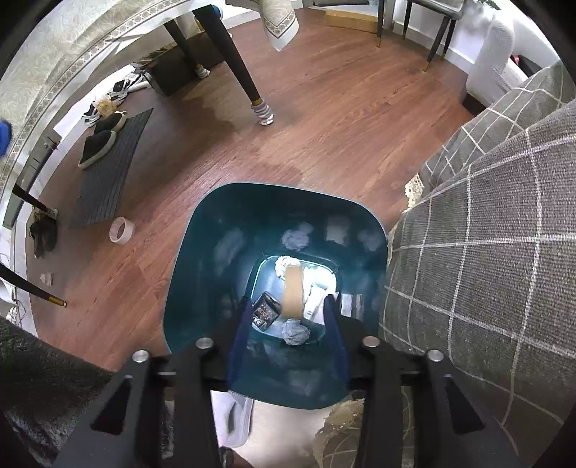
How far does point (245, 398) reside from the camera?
383 millimetres

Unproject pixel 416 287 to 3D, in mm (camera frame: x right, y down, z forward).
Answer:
(78, 27, 115)

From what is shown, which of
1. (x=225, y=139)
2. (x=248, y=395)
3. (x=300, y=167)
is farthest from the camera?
(x=225, y=139)

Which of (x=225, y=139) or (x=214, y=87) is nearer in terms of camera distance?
(x=225, y=139)

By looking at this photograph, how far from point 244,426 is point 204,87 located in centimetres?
117.4

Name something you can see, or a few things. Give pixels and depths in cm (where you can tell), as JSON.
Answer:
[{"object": "black packet", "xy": [266, 313], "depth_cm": 45.1}, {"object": "tape roll", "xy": [121, 230], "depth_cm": 56.4}, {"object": "brown cardboard roll", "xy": [292, 288]}, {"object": "teal trash bin", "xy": [201, 269], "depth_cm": 27.8}, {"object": "dark mat", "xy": [108, 162], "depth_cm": 68.1}]

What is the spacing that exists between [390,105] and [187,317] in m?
0.860

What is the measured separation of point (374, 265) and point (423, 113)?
2.450ft

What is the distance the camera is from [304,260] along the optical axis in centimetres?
48.0

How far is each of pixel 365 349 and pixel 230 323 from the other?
58 millimetres

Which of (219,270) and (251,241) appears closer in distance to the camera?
(219,270)

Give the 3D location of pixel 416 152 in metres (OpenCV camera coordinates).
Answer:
(0.402, -0.282, 0.559)

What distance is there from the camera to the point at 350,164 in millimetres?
562

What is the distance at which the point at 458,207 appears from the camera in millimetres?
86

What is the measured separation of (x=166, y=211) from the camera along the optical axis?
57.6 centimetres

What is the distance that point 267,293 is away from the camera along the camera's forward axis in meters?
0.466

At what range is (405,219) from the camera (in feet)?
0.515

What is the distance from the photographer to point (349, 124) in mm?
603
